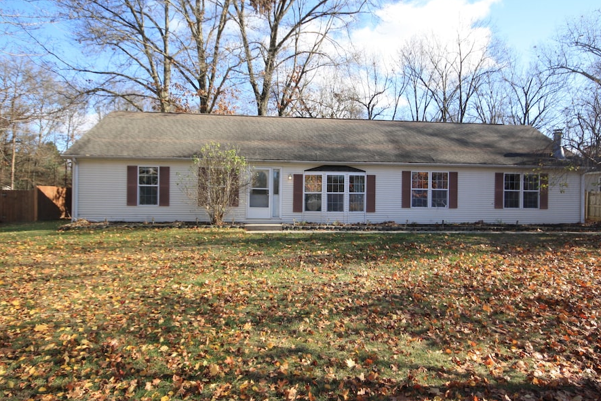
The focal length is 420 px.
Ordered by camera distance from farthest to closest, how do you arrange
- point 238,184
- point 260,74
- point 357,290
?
point 260,74, point 238,184, point 357,290

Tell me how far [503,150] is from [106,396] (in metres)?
18.1

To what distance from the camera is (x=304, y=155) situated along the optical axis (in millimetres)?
16460

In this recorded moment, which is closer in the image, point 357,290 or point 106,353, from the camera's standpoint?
point 106,353

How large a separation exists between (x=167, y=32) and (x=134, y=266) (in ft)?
77.0

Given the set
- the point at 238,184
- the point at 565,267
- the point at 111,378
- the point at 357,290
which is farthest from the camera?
the point at 238,184

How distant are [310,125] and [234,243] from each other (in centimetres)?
988

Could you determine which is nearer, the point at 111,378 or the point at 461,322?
the point at 111,378

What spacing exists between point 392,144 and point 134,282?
13259mm

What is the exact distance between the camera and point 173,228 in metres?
14.8

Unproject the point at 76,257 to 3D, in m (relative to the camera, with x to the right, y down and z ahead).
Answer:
(-5.02, 1.28, 9.56)

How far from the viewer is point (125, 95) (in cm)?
2625

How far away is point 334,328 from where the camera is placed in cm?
539

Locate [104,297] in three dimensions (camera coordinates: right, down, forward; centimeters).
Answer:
(-301, 149, 652)

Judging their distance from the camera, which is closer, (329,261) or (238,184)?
(329,261)

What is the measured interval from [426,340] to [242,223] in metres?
11.9

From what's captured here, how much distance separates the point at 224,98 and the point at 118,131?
11737 mm

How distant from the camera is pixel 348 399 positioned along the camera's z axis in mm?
3748

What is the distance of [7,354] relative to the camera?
461 cm

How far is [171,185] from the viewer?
16.3 metres

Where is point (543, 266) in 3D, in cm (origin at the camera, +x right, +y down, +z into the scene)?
(516, 141, 873)

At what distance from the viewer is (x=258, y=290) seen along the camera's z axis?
22.8ft

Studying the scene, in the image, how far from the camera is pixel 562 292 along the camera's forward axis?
687cm
